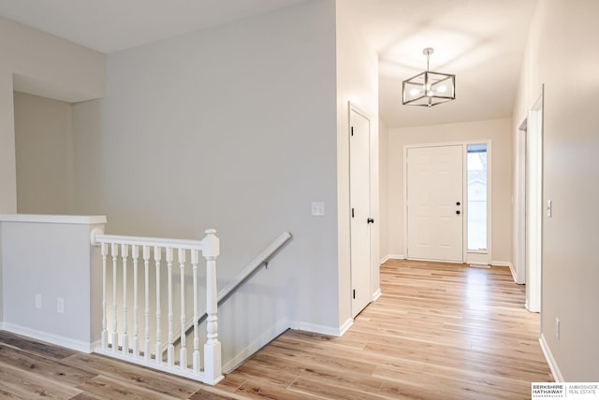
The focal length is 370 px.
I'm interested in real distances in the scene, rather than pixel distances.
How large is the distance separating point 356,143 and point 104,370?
2.83 m

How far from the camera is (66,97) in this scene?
4.51 meters

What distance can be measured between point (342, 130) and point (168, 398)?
2410mm

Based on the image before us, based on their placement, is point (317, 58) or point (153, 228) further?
point (153, 228)

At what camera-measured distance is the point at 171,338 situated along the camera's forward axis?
261 cm

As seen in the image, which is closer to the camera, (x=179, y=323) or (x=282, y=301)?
(x=282, y=301)

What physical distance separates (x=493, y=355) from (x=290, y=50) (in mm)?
3026

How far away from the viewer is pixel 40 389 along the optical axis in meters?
2.36

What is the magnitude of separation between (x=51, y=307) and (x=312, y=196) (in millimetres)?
2396

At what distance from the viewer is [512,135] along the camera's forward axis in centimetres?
580

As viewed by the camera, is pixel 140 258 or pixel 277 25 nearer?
pixel 277 25

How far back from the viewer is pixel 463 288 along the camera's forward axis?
4.73 m

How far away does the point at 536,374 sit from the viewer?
246 cm

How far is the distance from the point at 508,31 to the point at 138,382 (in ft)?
15.0

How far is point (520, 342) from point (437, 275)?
8.26 ft

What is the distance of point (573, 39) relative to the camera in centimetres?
210

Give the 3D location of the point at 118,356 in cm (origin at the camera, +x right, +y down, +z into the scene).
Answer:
(-138, 119, 280)

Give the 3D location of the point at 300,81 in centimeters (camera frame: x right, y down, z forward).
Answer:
(1, -107, 332)

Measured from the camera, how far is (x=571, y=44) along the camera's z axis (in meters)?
2.14

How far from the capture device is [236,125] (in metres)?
3.66

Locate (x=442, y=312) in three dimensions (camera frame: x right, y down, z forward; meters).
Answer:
(1.46, 1.16, 3.78)
